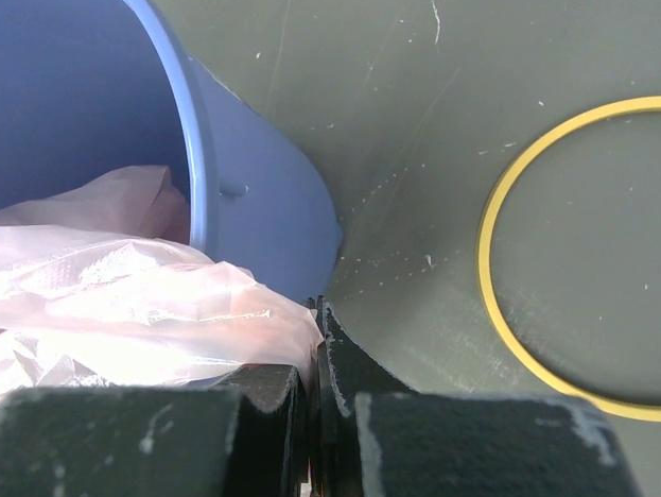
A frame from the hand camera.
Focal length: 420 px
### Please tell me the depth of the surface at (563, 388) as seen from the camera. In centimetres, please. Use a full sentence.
The camera is separated from the surface at (563, 388) by 33.3 centimetres.

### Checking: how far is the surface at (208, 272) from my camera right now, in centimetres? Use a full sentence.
Seen from the camera, the surface at (208, 272) lies at a depth of 11.0 centimetres.

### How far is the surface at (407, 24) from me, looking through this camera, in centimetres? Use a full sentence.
From the lens, the surface at (407, 24) is about 38.8 centimetres away.

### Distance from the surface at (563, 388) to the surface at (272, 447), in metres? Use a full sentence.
The vector from the surface at (272, 447) to the surface at (563, 388) has a length of 0.356 metres.

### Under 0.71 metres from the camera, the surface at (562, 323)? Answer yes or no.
yes

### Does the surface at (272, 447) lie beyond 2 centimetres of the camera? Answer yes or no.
yes

